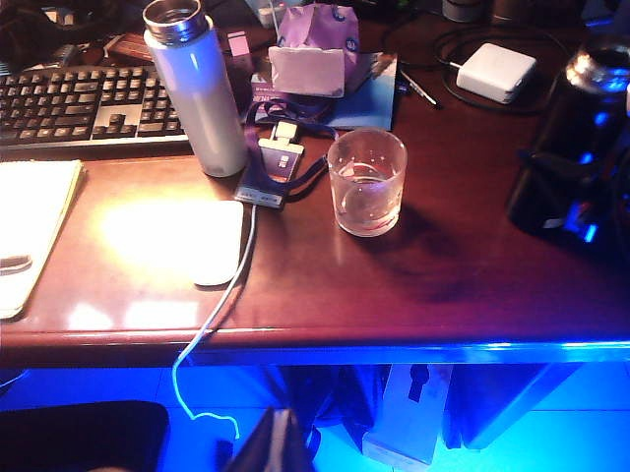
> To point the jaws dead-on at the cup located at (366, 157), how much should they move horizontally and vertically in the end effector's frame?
Move the gripper 52 millimeters right and 80 millimeters down.
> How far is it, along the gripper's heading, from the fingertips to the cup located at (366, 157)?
Still 403 millimeters.
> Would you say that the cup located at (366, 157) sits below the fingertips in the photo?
No.
